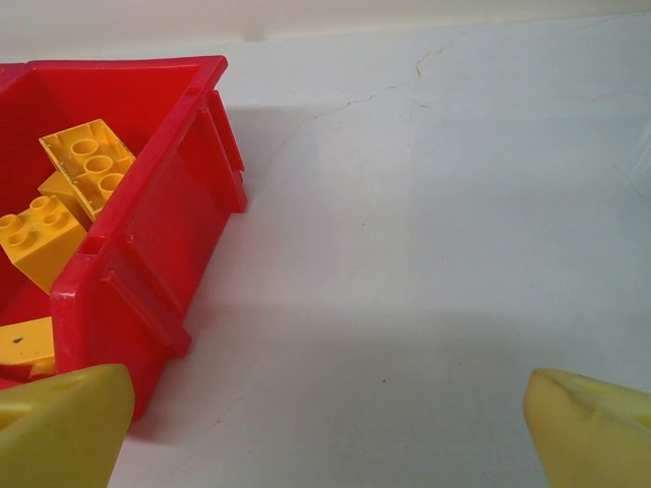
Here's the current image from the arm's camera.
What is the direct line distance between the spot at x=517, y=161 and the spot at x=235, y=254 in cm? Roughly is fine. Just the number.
18
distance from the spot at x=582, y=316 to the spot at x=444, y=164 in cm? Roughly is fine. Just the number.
12
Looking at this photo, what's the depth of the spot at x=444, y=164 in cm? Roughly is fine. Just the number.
25
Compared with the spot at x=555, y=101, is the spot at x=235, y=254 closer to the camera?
yes
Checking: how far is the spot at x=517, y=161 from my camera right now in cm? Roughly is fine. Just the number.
24
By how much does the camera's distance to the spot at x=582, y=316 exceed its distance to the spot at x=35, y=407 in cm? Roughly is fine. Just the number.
10
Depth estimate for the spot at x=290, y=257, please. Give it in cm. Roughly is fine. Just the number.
21
